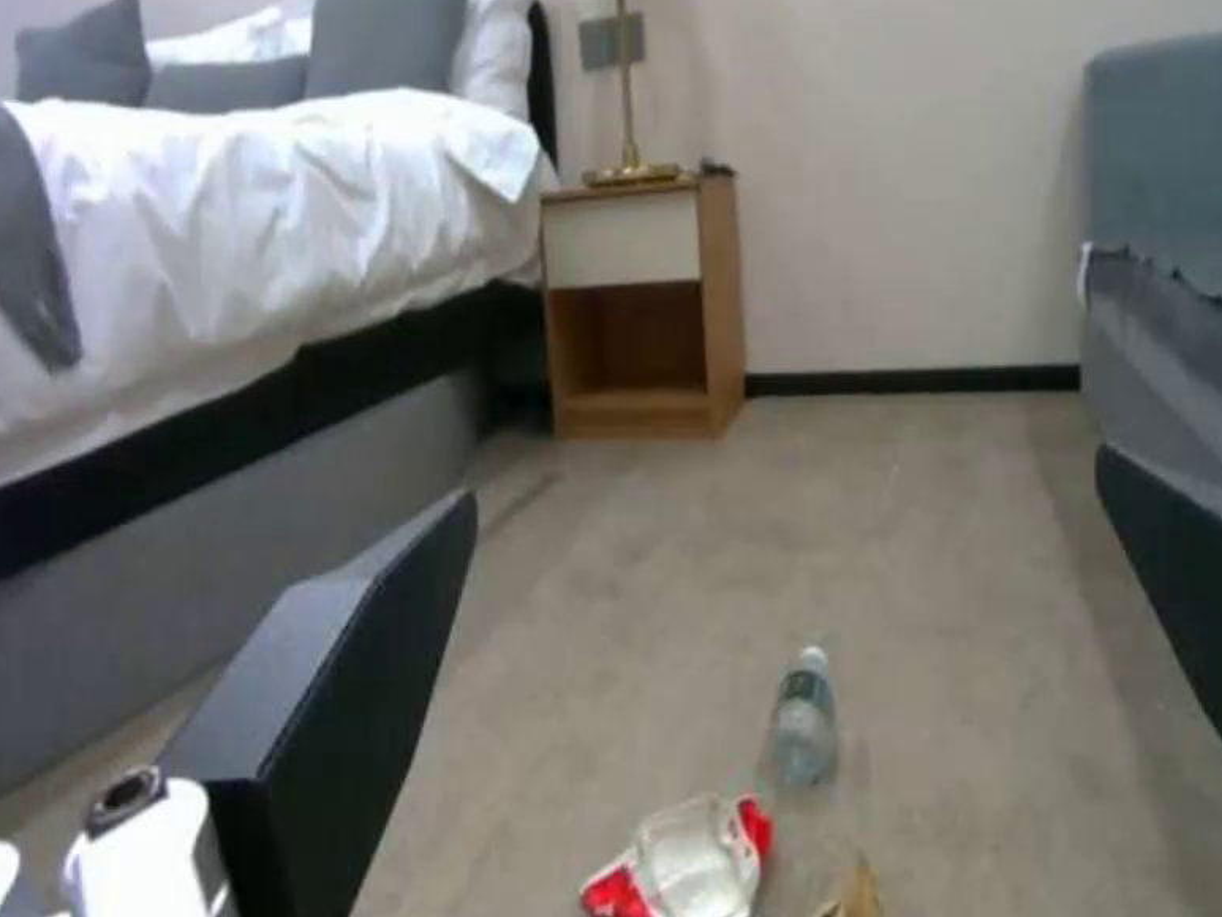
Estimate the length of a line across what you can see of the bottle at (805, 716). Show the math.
Physical size ≈ 5.9 cm
Opposite edges: (773, 716), (833, 716)
Apparent size = 833 − 773 = 60 px
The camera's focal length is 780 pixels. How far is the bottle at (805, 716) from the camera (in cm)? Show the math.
Distance from the camera = focal length × physical size ÷ apparent size = 780 × 5.9 ÷ 60 = 76.7 cm
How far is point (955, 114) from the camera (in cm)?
182.5
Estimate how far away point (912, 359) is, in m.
1.95
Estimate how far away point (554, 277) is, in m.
1.77
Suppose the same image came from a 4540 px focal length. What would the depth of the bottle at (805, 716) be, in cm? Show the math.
Distance from the camera = focal length × physical size ÷ apparent size = 4540 × 5.9 ÷ 60 = 446.4 cm
